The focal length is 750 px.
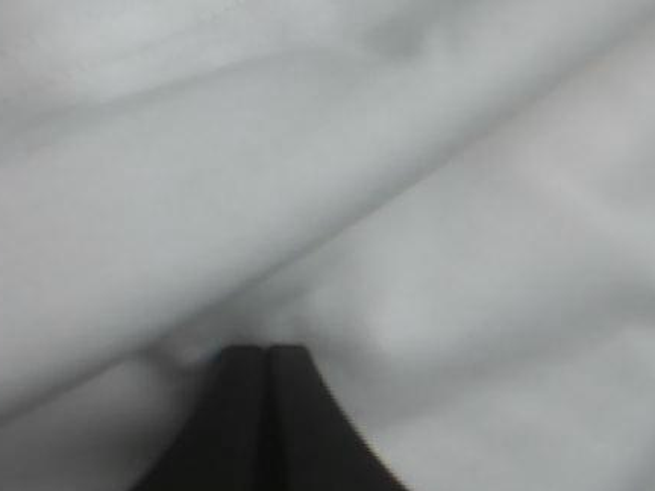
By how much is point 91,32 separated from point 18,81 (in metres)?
0.014

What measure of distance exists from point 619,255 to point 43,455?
0.112 m

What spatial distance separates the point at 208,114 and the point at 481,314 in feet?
0.203

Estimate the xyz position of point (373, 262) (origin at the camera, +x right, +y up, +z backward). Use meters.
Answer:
(0.008, -0.003, -0.134)

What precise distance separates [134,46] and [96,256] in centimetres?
3.5

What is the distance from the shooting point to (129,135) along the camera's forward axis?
111 millimetres

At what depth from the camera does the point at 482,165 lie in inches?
5.77

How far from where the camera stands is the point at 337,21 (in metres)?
0.132

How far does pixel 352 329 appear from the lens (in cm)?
13.1

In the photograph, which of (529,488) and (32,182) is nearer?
(32,182)

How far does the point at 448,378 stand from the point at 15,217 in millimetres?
81

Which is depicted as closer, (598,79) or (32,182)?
(32,182)

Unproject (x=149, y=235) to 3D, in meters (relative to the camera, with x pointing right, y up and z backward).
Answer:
(-0.026, 0.001, -0.110)

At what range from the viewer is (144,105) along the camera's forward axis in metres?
0.114

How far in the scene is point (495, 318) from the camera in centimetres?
14.2

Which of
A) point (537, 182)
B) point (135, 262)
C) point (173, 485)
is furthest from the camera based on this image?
point (537, 182)

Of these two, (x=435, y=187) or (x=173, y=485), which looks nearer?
(x=173, y=485)

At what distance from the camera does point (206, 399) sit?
98 millimetres

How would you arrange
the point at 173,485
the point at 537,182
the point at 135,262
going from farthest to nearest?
the point at 537,182
the point at 135,262
the point at 173,485

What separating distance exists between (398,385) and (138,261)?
0.172ft

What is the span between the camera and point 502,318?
143mm

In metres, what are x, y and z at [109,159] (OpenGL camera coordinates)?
(-0.032, 0.013, -0.109)

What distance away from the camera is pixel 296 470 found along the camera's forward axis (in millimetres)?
83
